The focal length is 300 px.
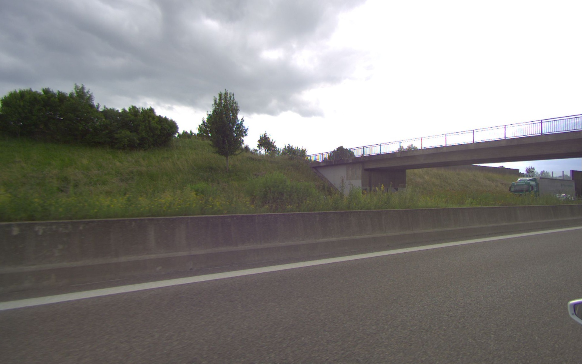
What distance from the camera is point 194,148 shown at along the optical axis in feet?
133

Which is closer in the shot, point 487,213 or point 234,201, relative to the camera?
point 234,201

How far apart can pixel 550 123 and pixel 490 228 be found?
804 inches

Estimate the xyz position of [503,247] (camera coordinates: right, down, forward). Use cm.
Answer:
(532, 154, 754)

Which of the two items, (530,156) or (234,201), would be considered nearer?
(234,201)

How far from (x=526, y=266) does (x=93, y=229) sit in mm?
7772

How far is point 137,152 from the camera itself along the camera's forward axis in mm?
34640

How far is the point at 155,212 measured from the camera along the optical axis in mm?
5428

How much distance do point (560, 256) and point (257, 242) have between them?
22.0ft

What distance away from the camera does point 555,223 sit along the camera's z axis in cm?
1310

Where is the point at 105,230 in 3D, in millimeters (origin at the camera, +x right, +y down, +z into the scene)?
(-2978, 710, 4745)

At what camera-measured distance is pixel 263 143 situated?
75.6m

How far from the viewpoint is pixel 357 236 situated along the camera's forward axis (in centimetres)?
736

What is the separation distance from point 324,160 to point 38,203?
126ft

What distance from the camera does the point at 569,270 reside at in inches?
219

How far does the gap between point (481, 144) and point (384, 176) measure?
47.2ft

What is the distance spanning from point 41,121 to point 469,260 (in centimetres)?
4097

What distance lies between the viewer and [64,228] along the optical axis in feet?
14.8

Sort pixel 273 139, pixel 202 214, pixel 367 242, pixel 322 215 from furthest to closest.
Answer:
pixel 273 139 > pixel 367 242 > pixel 322 215 > pixel 202 214

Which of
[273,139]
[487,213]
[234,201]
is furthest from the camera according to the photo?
[273,139]

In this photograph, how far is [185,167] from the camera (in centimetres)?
3460

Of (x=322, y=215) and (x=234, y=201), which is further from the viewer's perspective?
(x=322, y=215)

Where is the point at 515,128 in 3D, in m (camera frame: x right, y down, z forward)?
(19.35, -4.66, 25.94)
